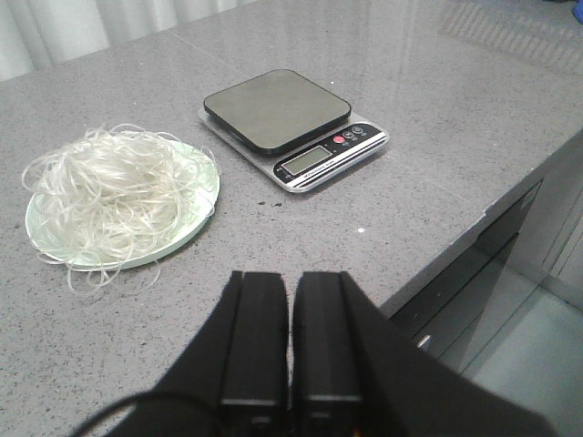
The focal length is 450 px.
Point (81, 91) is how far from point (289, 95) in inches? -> 12.4
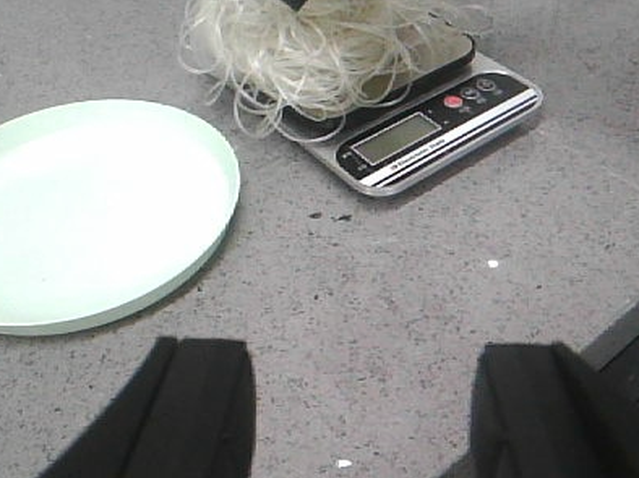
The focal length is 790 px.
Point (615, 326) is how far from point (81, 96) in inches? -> 15.0
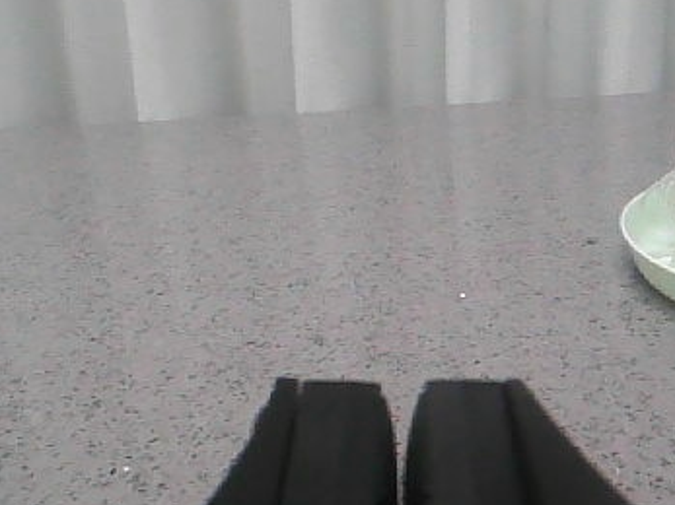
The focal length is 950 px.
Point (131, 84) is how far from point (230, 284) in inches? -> 16.0
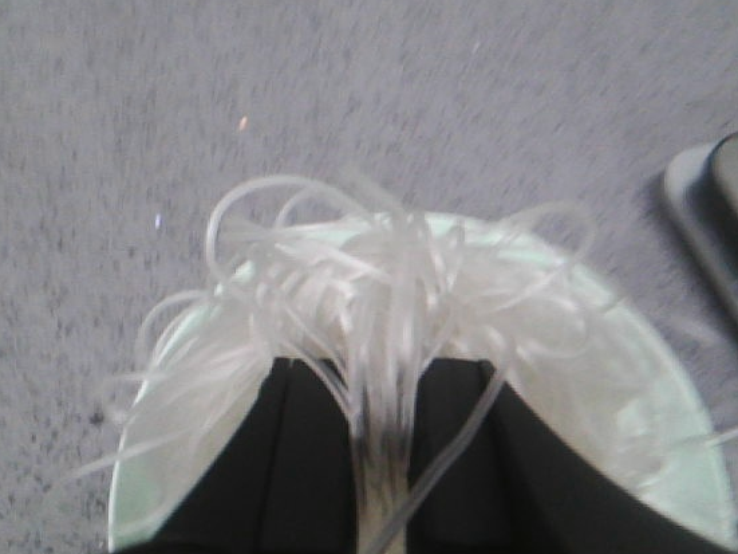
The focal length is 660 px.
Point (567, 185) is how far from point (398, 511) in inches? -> 8.9
